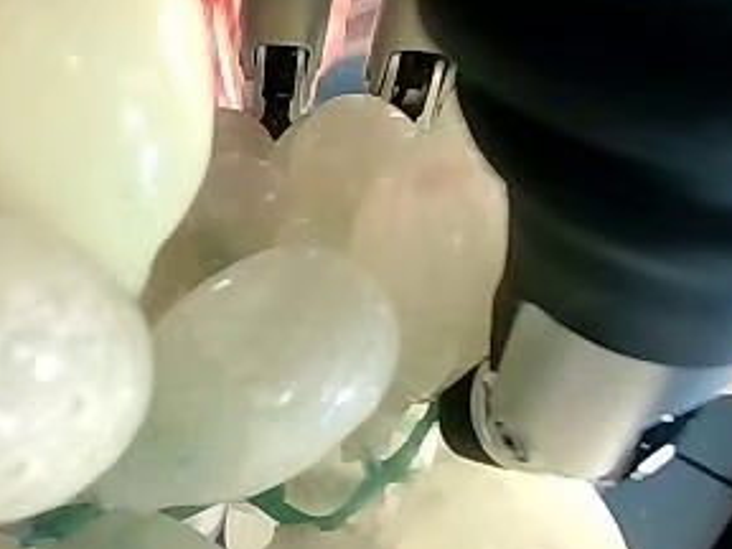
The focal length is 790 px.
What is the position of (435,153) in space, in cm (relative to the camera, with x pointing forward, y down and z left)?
(10.3, -1.5, -0.8)

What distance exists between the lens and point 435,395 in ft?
0.32

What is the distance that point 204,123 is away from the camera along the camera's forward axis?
74 millimetres

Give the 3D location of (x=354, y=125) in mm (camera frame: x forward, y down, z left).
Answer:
(117, -21, 2)

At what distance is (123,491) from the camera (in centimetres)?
8.3

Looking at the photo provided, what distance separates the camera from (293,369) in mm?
81

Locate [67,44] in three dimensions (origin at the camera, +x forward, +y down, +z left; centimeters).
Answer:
(6.4, -1.9, 2.5)

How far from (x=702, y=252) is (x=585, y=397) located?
22mm

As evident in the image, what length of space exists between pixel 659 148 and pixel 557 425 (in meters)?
0.04

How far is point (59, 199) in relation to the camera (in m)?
0.07

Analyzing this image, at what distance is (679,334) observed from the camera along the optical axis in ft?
0.22

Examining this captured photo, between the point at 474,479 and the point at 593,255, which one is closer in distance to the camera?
the point at 593,255

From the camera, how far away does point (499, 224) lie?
95 mm

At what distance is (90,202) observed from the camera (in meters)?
0.07

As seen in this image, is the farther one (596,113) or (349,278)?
(349,278)

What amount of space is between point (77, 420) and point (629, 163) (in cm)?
4.7

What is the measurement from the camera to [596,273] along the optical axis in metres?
0.07

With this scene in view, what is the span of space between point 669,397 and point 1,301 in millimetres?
58

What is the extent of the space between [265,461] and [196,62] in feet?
0.14

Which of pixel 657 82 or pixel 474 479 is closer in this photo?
pixel 657 82

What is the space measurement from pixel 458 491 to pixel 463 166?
4.1 centimetres
